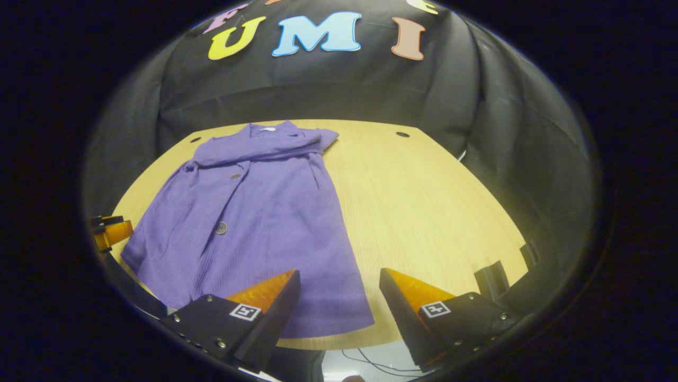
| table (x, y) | (435,211) |
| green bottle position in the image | No green bottle visible. |
